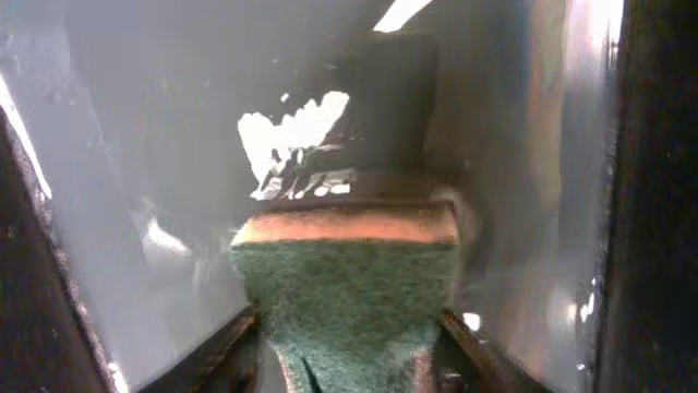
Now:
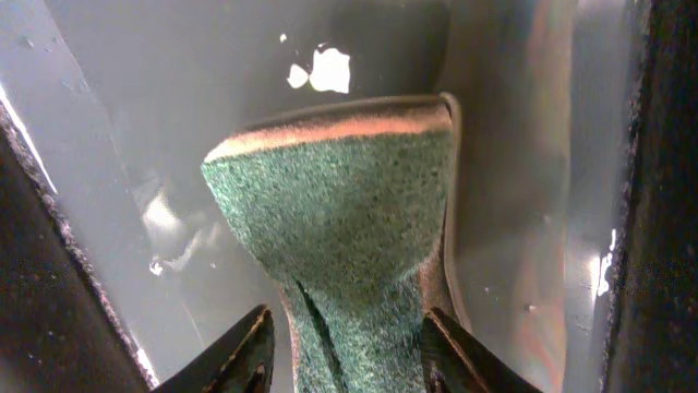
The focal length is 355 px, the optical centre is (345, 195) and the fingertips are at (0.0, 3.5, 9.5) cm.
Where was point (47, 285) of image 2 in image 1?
[35, 311]
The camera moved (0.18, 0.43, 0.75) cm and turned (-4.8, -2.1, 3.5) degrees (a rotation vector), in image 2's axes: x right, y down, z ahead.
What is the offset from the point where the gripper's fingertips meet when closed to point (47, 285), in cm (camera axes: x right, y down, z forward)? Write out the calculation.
In image 1: (35, 311)
Lens distortion: small
With the camera's turn undone = (35, 311) rotated by (4.8, 2.1, -3.5) degrees = (71, 293)
Disparity in x = 71 - 47 = 24 px
Pixels from centre = 71 - 345 = -274 px
Depth = (focal length * move right - pixels from centre * move ahead) / disparity = (355 * 0.18 - (-274) * 0.75) / 24 = (63.9 - (-205.5)) / 24 = 269.4 / 24 = 11.2 cm
Right of the camera = (x - centre x) * depth / focal length = (47 - 345) * 11.2 / 355 = -9.4 cm
Down from the camera = (y - centre y) * depth / focal length = (285 - 195) * 11.2 / 355 = 2.8 cm
Offset = (right, down, depth) - fingertips = (-9.4, 2.8, 11.2) - (0.0, 3.5, 9.5) = (-9.4, -0.7, 1.7) cm
Would closing now pinch that exact spot? no
